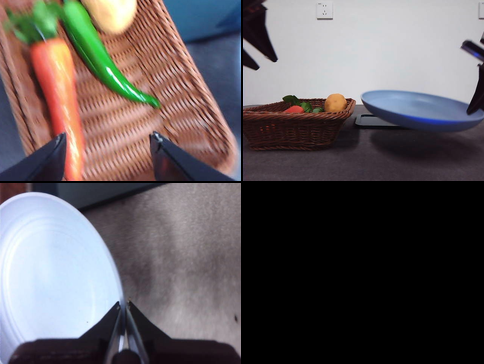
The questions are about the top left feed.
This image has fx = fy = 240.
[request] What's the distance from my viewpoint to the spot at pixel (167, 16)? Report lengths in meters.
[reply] Roughly 0.294 m.
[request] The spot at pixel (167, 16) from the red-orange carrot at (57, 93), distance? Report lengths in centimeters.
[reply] Roughly 16.0 cm.
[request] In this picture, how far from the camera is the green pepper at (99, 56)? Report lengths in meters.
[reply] The camera is 0.271 m from the green pepper at (99, 56).
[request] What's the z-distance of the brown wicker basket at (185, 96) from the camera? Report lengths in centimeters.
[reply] Its depth is about 28.2 cm.
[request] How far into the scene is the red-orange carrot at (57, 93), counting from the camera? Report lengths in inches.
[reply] The camera is 9.3 in from the red-orange carrot at (57, 93).
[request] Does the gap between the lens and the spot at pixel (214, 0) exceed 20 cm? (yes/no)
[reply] Yes
